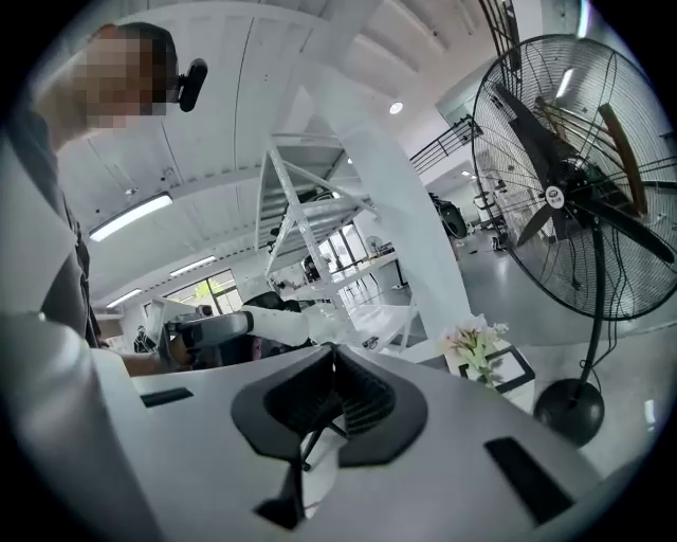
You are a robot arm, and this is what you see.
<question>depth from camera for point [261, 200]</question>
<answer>about 114.5 cm</answer>
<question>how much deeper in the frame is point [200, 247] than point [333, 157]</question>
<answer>about 193.8 cm</answer>
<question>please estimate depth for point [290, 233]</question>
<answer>about 107.1 cm</answer>
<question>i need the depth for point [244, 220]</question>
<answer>about 319.2 cm</answer>
